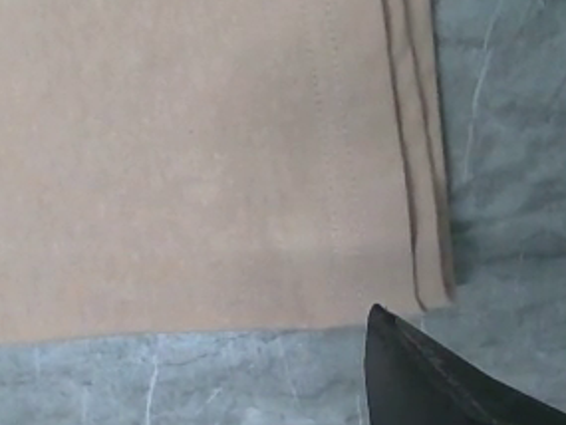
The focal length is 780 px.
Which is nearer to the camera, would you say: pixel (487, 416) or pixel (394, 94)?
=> It's pixel (487, 416).
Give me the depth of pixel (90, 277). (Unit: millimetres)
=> About 247 millimeters.
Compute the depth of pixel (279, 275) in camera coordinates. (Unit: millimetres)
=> The depth is 236 millimeters.
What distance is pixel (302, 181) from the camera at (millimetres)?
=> The camera is 229 millimeters from pixel (302, 181).
